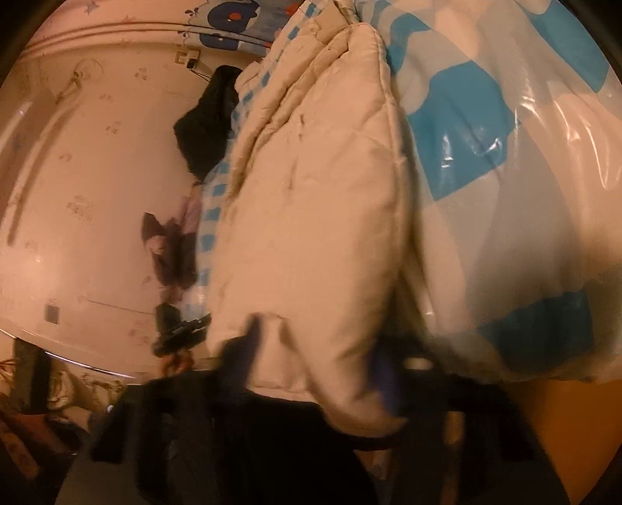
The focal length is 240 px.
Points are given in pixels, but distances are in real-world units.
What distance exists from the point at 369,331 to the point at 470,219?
64 mm

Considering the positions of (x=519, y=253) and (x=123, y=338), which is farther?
(x=123, y=338)

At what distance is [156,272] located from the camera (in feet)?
2.27

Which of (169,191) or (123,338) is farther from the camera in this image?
(169,191)

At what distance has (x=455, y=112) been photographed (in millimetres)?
81

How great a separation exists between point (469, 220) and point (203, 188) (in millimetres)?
1015

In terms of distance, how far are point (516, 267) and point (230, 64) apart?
139.8cm

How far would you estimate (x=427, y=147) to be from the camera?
98mm

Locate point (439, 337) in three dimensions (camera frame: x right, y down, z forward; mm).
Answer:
(59, 36, 98)

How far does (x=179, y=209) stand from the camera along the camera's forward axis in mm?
764

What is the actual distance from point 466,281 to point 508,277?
0.02 metres

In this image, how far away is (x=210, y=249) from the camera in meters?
0.73

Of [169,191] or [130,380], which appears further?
[169,191]

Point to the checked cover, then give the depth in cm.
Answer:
[486,136], 6.9 cm

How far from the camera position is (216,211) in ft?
2.61

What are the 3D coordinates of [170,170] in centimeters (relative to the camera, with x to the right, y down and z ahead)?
(-74.2, -46.6, 102.2)

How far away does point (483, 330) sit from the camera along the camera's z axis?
0.08m

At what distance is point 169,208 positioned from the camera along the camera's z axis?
39.16 inches
